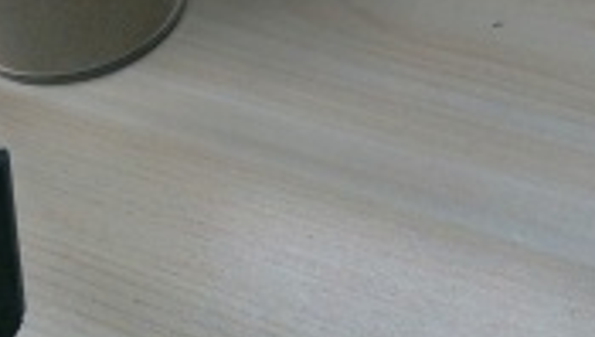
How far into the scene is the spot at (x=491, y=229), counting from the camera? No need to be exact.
181 millimetres
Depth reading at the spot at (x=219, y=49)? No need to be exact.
233 millimetres
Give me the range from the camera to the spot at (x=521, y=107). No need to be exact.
206 millimetres
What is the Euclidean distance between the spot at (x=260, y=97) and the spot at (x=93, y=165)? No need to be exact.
51 millimetres
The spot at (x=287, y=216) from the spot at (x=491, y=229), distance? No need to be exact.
50 millimetres
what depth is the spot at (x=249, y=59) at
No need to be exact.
228 millimetres
